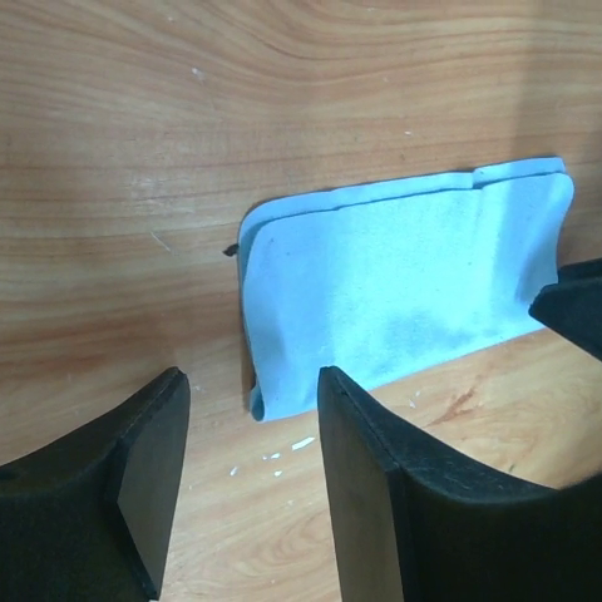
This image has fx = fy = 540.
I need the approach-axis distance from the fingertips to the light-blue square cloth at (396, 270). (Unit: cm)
Around 4.2 centimeters.
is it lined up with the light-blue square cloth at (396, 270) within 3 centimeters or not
No.
